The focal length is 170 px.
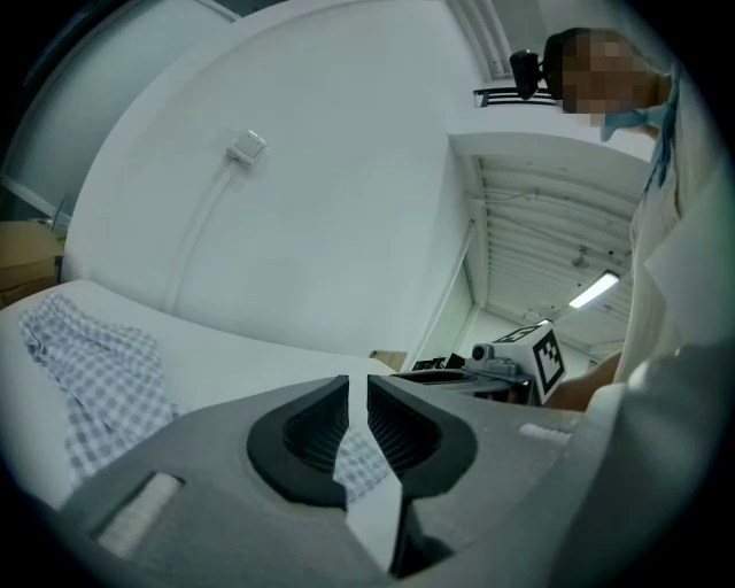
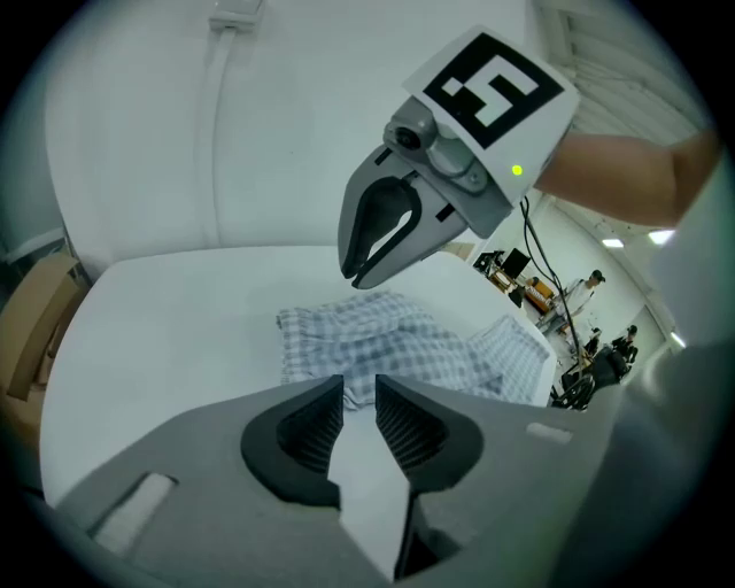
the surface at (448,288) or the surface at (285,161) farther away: surface at (448,288)
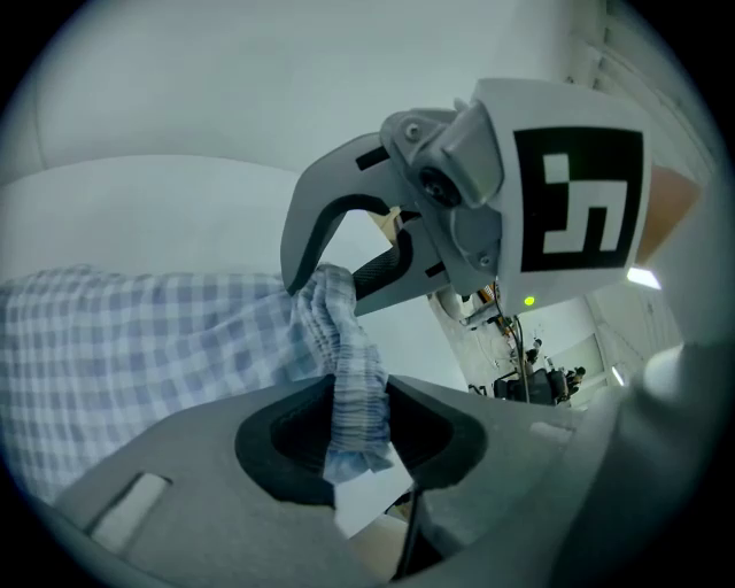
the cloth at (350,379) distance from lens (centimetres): 6.7
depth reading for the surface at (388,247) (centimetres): 37.4
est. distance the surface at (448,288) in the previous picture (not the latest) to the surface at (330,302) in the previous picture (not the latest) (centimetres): 33.9
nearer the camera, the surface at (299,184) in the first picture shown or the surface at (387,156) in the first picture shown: surface at (299,184) in the first picture shown
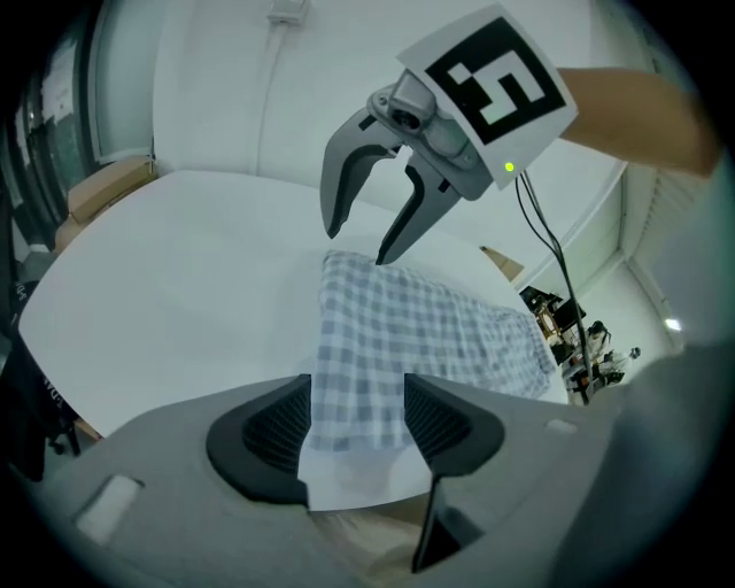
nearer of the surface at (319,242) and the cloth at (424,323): cloth at (424,323)
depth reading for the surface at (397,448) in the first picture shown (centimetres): 7.1
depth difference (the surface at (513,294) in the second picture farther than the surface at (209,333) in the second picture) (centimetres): 233.3
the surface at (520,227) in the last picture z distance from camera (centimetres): 74.5
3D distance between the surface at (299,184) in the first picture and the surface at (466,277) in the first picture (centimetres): 343.8
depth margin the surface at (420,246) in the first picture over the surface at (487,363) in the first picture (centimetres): 98.8
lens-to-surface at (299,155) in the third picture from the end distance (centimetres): 31.9
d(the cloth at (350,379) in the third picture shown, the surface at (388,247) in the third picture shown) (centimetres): 34.0
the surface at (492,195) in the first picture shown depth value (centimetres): 150.9
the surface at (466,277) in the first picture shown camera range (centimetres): 312.0
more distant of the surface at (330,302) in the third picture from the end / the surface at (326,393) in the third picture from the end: surface at (330,302) in the third picture from the end
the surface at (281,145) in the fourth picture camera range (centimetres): 38.7
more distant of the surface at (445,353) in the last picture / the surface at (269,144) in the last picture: surface at (269,144) in the last picture
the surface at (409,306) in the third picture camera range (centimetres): 29.6
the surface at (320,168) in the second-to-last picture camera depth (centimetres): 8.6
